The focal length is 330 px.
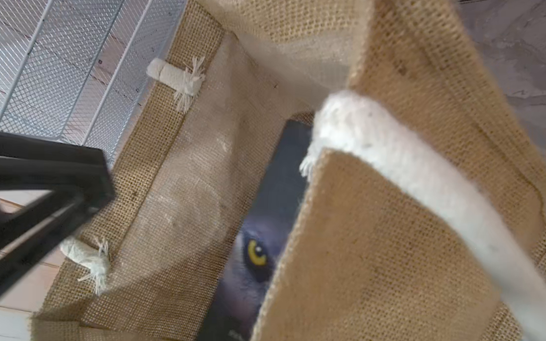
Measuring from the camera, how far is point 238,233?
0.801 feet

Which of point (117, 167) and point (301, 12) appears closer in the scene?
point (301, 12)

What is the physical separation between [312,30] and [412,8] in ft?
0.130

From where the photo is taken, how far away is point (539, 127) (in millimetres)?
272

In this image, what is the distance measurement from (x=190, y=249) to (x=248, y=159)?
0.253 ft

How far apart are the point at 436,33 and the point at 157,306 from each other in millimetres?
240

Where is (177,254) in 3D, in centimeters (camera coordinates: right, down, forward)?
(-7.2, 5.9, 23.7)

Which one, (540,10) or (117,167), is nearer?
(117,167)

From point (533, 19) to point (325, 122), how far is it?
327 millimetres

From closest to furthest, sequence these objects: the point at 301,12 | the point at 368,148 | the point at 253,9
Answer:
1. the point at 368,148
2. the point at 301,12
3. the point at 253,9

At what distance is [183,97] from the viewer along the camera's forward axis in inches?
8.58

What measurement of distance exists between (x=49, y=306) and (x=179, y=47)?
0.607ft

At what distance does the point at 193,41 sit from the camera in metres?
0.218

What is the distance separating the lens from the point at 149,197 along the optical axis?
0.222 m

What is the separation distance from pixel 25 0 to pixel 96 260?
0.301 metres

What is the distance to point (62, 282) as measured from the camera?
0.208 m

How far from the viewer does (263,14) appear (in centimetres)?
13.3

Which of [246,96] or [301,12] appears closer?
[301,12]

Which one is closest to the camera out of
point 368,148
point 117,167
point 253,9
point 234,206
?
point 368,148

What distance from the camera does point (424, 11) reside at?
0.083 meters

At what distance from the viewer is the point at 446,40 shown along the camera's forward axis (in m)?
0.087

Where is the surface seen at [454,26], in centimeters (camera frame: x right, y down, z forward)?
(4.2, -3.1, 8.4)

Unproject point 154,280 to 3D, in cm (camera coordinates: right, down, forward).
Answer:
(-8.9, 7.6, 23.3)
